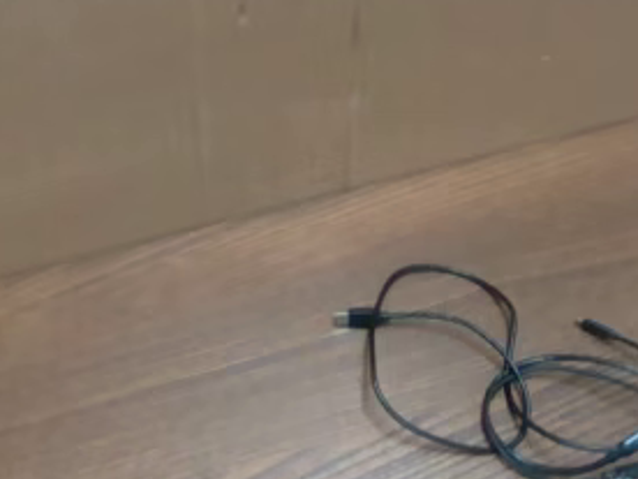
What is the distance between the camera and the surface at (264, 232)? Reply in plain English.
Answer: About 75.0 cm from the camera.
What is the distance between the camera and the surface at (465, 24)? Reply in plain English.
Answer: About 68.8 cm from the camera.
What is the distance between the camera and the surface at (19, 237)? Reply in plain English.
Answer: About 67.9 cm from the camera.
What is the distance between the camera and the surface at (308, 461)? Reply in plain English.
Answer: About 59.3 cm from the camera.
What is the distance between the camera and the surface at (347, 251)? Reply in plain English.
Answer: About 73.6 cm from the camera.
